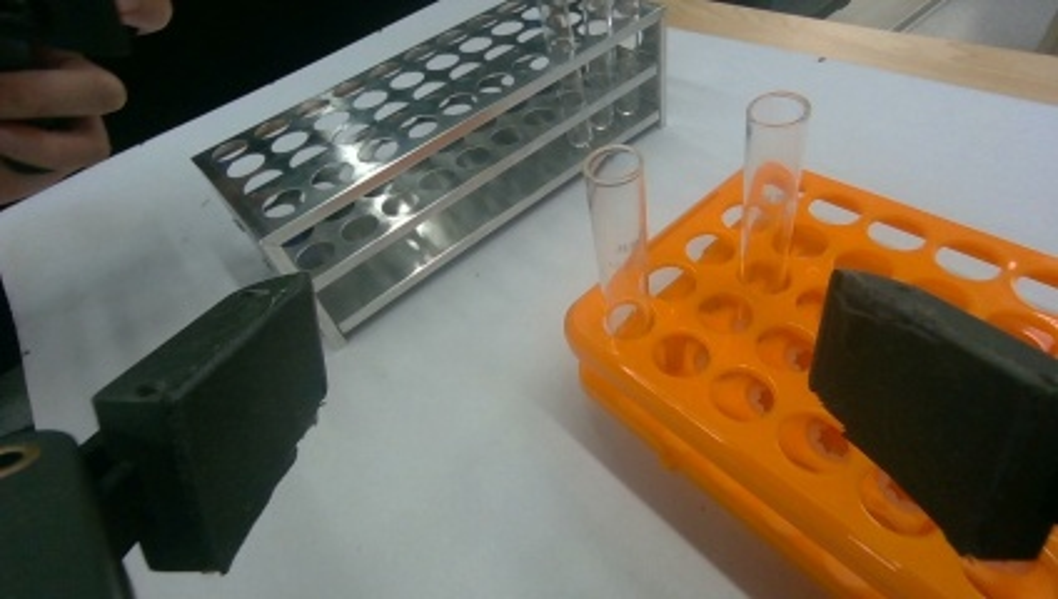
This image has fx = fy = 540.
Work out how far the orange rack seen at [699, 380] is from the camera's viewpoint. Somewhere near 16.4 centimetres.
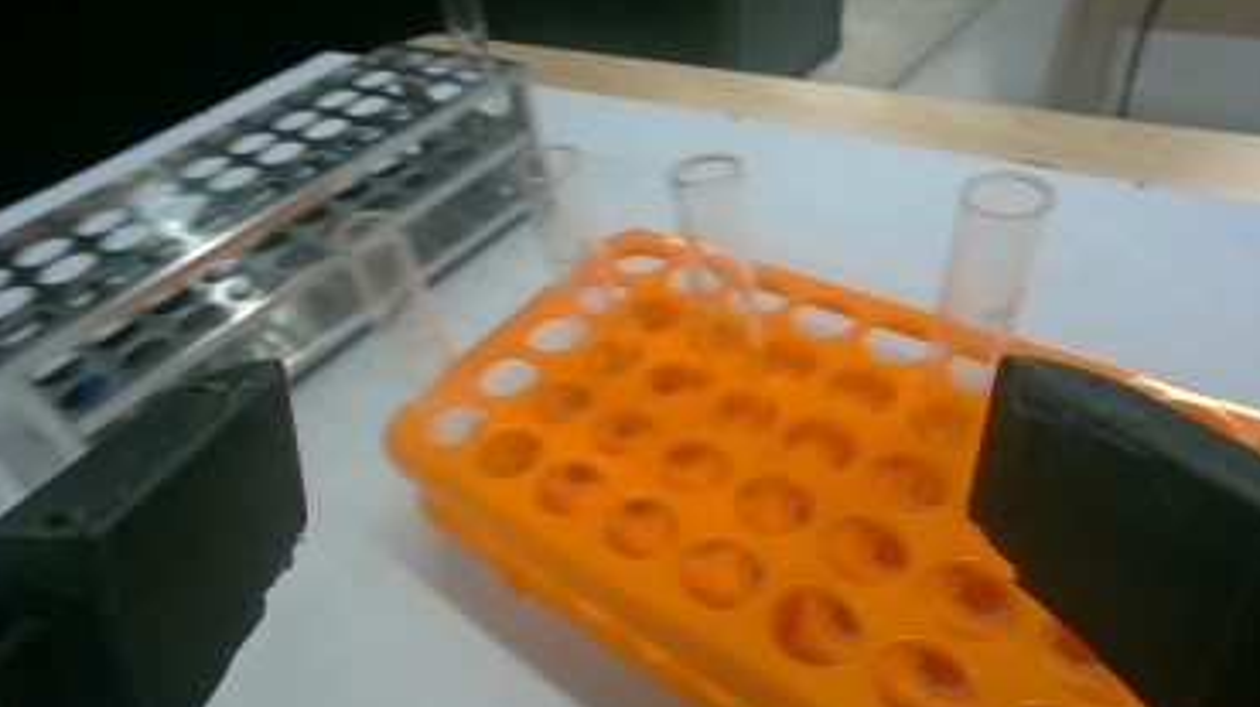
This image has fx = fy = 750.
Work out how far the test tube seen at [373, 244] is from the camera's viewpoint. Somewhere near 16.5 centimetres.
